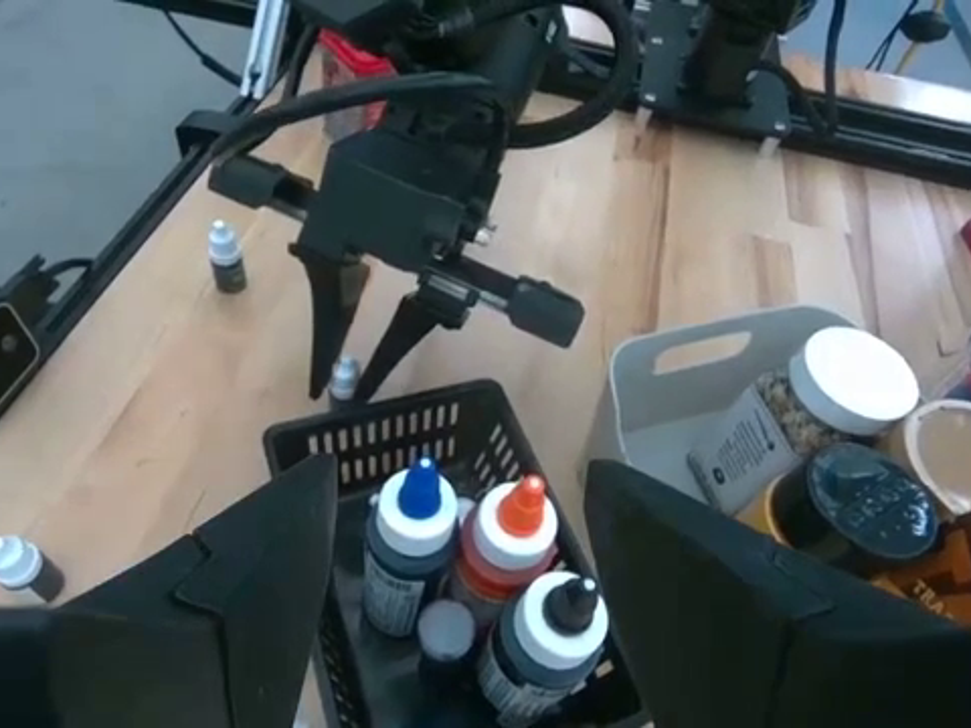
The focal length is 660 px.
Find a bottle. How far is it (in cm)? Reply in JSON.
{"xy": [415, 512], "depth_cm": 22.2}
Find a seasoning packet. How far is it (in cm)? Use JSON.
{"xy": [965, 583], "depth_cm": 20.7}
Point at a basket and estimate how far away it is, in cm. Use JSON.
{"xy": [452, 423], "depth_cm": 31.9}
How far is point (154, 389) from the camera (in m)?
0.360
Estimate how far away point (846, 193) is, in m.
0.521
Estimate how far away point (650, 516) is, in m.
0.082
